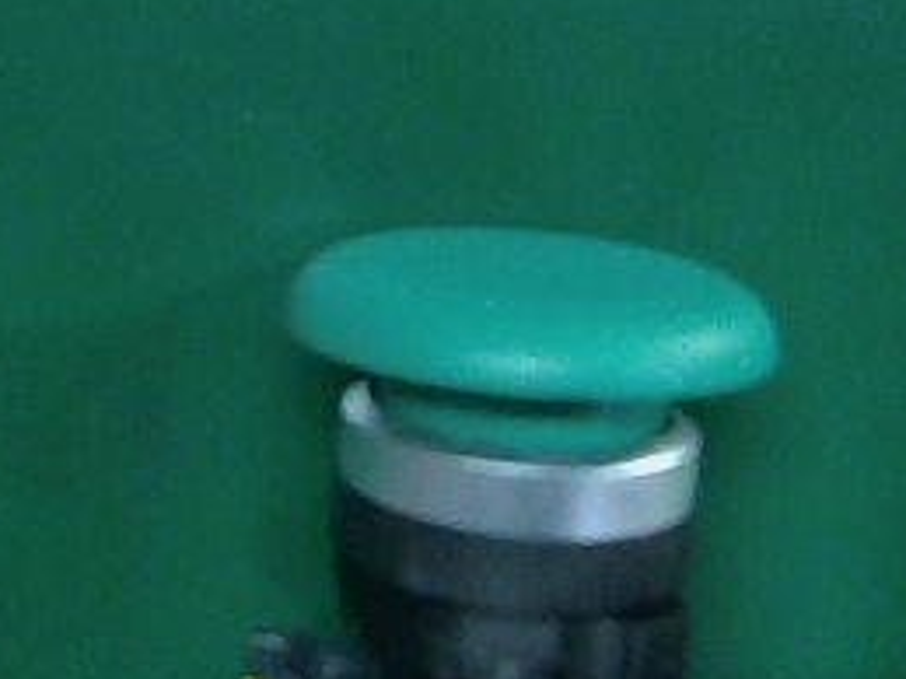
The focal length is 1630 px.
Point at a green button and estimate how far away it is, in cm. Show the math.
Pixel: (512, 344)
Opposite edges: (292, 323), (774, 363)
Span in pixels = √((774 − 292)² + (363 − 323)²) = 484 px
Real span ≈ 4.0 cm
Distance = focal length × real span / span in pixels = 1630 × 4.0 / 484 = 13.5 cm
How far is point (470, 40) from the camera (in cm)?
14.3
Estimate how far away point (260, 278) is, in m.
0.14
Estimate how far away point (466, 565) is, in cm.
12.4
